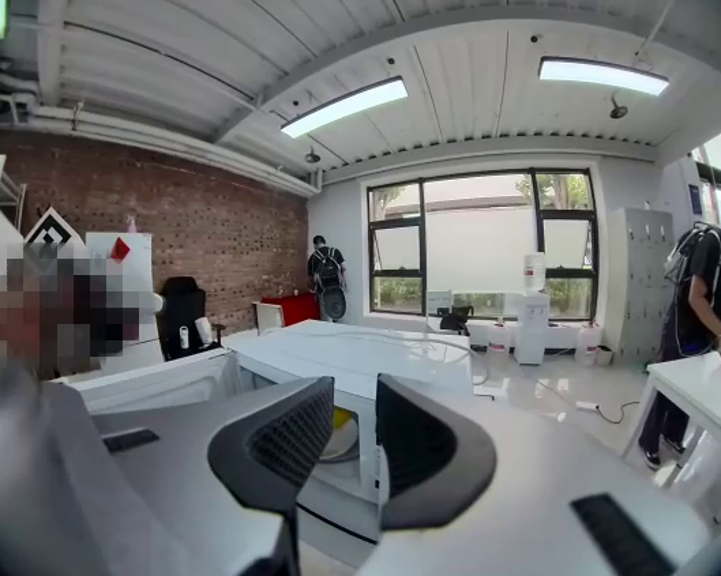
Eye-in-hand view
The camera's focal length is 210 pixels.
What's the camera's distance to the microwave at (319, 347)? It's 0.40 m away.
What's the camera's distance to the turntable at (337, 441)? It's 0.39 m away.
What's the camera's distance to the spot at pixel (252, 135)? It's 2.09 m away.
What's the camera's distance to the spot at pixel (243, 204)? It's 2.56 m away.
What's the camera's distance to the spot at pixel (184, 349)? It's 1.70 m away.
